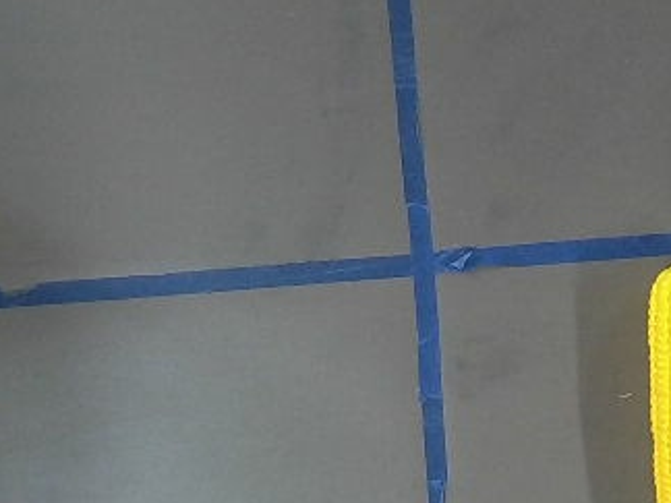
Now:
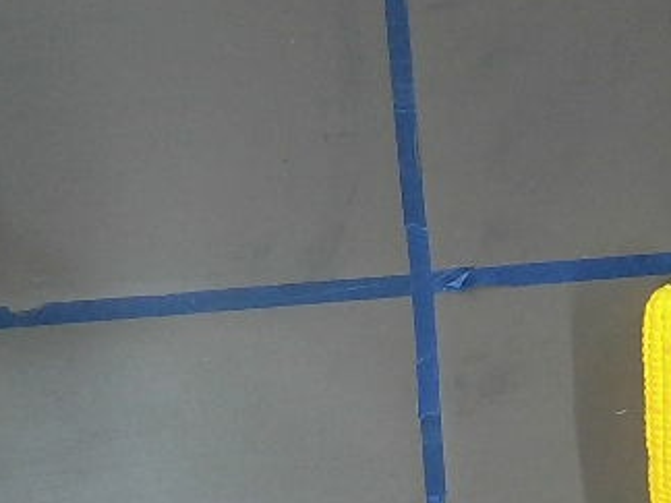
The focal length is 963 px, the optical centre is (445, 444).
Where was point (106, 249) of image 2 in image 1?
[100, 227]
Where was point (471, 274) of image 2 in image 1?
[473, 254]
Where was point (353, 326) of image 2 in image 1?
[352, 306]
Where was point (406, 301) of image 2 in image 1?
[407, 281]
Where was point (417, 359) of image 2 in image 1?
[418, 340]
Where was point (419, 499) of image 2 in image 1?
[420, 484]
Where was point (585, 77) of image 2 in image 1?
[591, 51]
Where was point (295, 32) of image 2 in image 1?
[293, 3]
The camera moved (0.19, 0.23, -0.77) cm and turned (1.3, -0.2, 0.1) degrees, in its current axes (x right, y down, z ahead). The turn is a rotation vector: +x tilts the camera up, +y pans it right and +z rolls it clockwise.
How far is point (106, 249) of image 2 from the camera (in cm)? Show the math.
Match in image 1: (100, 227)
Lens distortion: small
Without the rotation = (100, 227) rotated by (-1.3, 0.2, -0.1) degrees = (105, 251)
Shift in y = 251 - 249 = 2 px, too small to triangulate
Depth ≈ 43.6 cm
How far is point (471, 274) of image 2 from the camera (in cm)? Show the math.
Match in image 1: (473, 254)
Lens distortion: small
Without the rotation = (473, 254) rotated by (-1.3, 0.2, -0.1) degrees = (476, 277)
Shift in x = 476 - 471 = 5 px, too small to triangulate
Depth ≈ 44.2 cm
